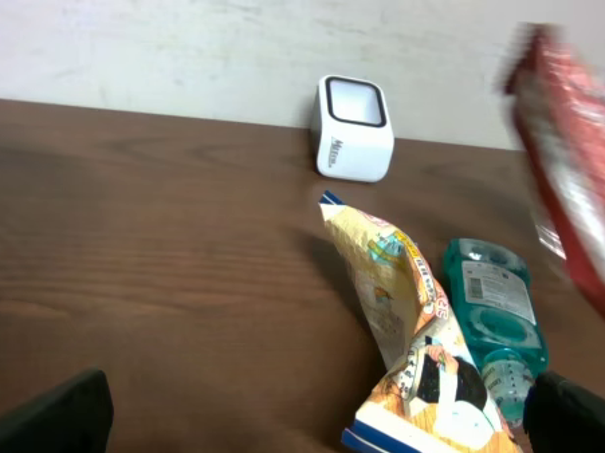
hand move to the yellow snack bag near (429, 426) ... 5.3 centimeters right; 9.2 centimeters down; 7.1 centimeters forward
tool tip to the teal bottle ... 30.3 centimeters
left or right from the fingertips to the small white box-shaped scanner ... right
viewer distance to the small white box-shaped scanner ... 49.4 centimeters
